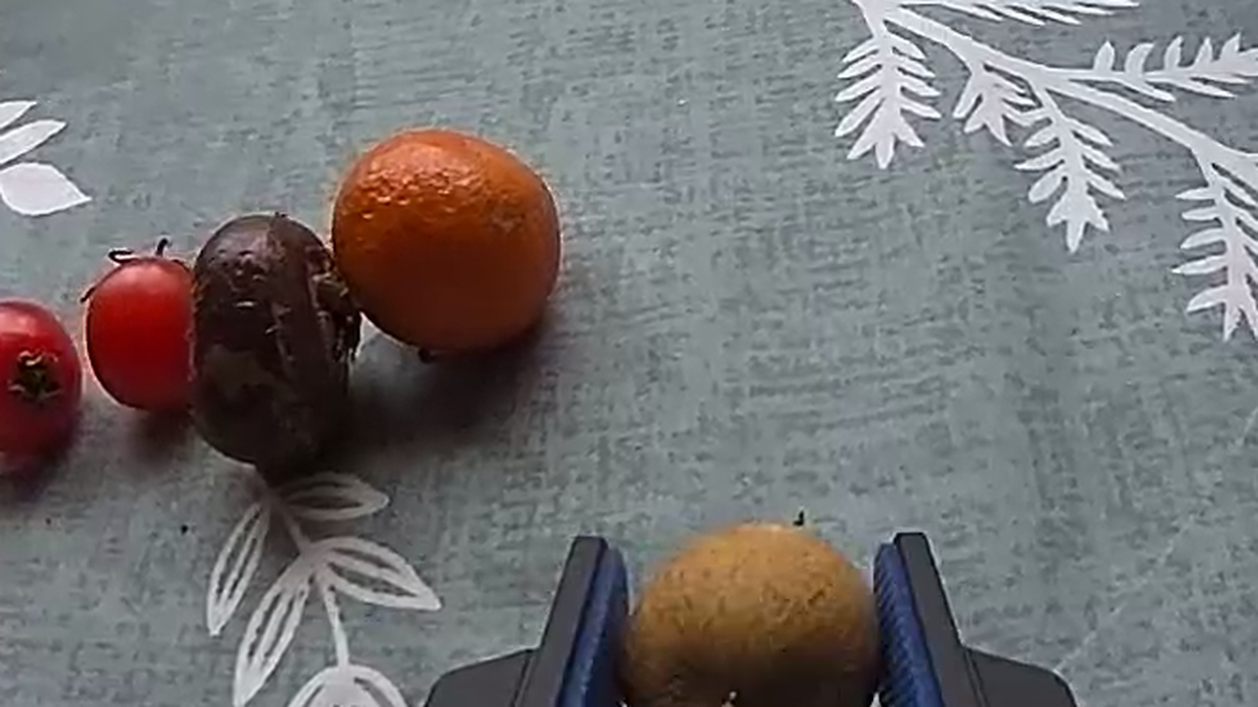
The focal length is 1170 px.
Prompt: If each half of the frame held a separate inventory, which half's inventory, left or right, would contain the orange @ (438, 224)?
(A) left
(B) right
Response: (A)

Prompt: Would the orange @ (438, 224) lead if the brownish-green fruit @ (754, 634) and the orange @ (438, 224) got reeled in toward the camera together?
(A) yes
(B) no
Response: (B)

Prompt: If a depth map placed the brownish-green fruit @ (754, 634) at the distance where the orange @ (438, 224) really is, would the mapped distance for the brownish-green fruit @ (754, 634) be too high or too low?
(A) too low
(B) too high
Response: (B)

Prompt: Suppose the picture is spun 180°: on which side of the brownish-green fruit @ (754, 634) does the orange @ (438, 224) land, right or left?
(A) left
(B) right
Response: (B)

